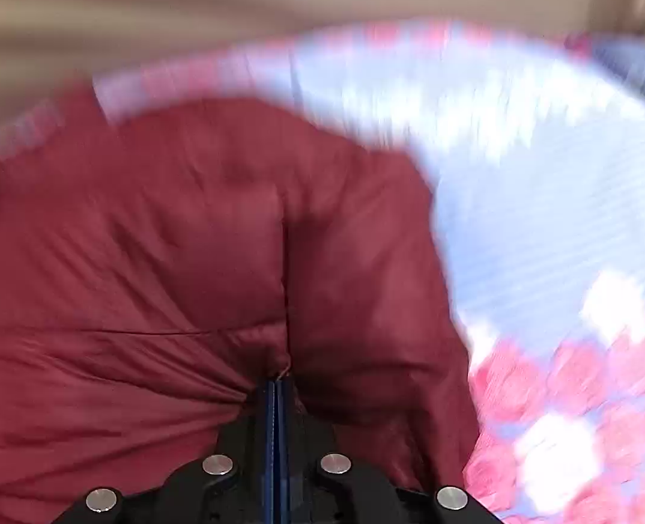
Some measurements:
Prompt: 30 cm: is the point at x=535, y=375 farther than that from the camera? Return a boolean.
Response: False

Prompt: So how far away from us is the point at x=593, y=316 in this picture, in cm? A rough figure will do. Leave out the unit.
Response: 14

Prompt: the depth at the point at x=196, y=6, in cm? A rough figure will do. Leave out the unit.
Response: 25

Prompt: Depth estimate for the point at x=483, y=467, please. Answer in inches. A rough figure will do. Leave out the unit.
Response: 5

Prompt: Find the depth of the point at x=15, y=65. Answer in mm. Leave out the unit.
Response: 228

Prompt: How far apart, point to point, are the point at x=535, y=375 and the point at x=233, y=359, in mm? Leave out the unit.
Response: 123

